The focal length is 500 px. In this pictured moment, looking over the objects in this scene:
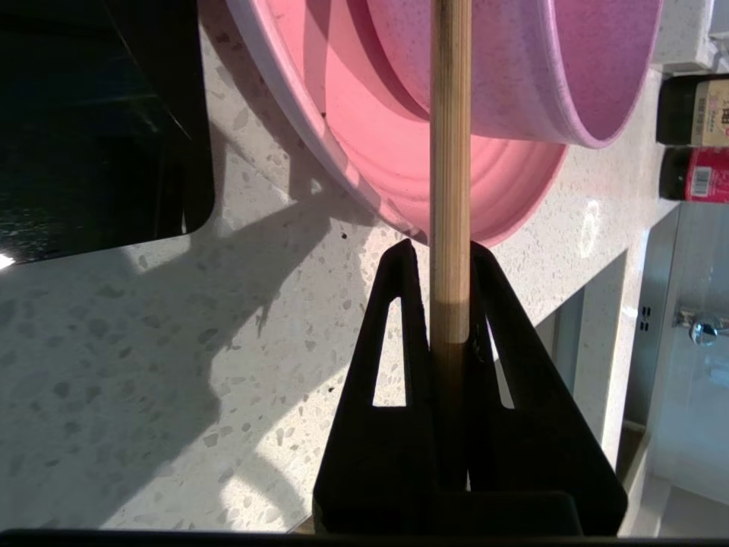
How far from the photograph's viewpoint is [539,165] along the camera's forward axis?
0.203 meters

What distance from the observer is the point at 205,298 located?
118 mm

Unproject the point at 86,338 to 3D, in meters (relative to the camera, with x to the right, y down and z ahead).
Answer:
(-0.055, 0.013, 0.100)

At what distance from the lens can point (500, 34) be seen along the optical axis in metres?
0.105

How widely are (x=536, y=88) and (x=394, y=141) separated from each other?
0.054 metres

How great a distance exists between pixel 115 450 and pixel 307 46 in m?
0.104

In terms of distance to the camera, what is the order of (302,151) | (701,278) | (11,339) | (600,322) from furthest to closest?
(701,278) → (600,322) → (302,151) → (11,339)

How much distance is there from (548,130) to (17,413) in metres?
0.133

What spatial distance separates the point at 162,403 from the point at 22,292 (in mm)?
38

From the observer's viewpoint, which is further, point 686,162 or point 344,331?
point 686,162

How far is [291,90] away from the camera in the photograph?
91 mm

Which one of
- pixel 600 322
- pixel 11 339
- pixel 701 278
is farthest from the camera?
pixel 701 278

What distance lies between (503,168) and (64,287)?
160 millimetres

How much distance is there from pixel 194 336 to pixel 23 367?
0.034 m

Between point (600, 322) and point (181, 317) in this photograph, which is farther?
point (600, 322)

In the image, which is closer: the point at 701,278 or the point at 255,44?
the point at 255,44

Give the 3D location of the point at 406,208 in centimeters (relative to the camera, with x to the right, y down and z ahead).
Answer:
(1.3, -1.9, 14.6)

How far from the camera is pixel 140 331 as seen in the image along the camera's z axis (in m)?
0.107

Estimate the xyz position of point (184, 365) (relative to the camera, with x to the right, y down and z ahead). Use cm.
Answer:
(-4.2, 2.2, 11.7)

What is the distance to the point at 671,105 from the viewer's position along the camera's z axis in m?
0.460

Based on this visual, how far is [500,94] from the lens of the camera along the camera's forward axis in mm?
120

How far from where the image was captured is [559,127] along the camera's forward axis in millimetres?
123

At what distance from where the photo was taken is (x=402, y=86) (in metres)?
0.158
